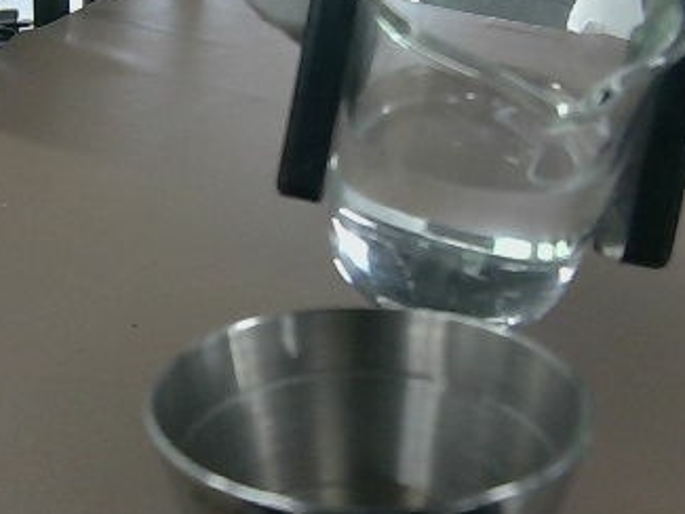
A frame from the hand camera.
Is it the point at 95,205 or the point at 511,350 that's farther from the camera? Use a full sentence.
Of the point at 95,205 and the point at 511,350, the one sitting further away is the point at 95,205.

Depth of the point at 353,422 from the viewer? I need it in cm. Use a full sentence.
Relative to the camera, the point at 353,422 sits at a depth of 14.4 centimeters.

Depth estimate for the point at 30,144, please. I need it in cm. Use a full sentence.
From where the picture was taken, the point at 30,144 is about 79.6 centimeters away.

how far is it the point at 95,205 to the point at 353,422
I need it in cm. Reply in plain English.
Straight-line distance, the point at 95,205 to the point at 353,422: 61.0 centimeters.

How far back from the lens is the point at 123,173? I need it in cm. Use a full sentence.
Relative to the camera, the point at 123,173 sits at a depth of 76.8 centimeters.

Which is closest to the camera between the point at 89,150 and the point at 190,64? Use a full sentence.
Between the point at 89,150 and the point at 190,64, the one closer to the camera is the point at 89,150.

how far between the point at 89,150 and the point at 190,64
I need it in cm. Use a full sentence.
Between the point at 89,150 and the point at 190,64, the distance is 22.8 centimeters.

